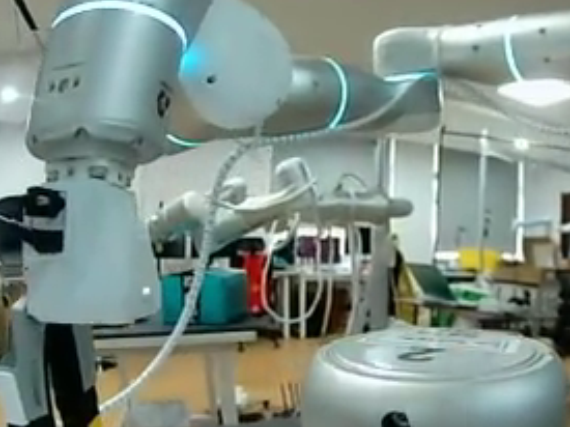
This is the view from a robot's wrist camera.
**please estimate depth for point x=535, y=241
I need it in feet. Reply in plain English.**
The depth of point x=535, y=241 is 12.0 ft.

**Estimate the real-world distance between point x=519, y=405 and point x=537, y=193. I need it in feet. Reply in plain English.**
Point x=519, y=405 and point x=537, y=193 sit about 17.8 ft from each other.

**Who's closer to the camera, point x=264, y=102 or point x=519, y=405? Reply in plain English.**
In this photo, of point x=264, y=102 and point x=519, y=405, the one closer to the camera is point x=519, y=405.

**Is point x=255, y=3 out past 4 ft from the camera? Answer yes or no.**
Yes.

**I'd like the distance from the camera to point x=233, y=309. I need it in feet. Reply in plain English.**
Relative to the camera, point x=233, y=309 sits at a depth of 4.7 ft.

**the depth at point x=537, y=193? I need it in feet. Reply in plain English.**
Point x=537, y=193 sits 15.2 ft from the camera.

